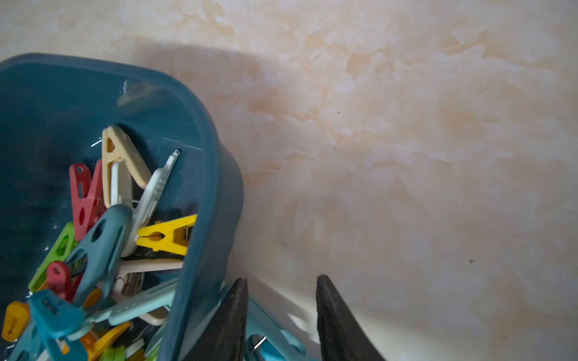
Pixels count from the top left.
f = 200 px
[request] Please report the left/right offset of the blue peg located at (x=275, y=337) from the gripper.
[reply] left by 0.005 metres
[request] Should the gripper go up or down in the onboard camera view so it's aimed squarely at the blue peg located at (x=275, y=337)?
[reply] down
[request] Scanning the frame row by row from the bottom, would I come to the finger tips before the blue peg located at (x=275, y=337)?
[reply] no
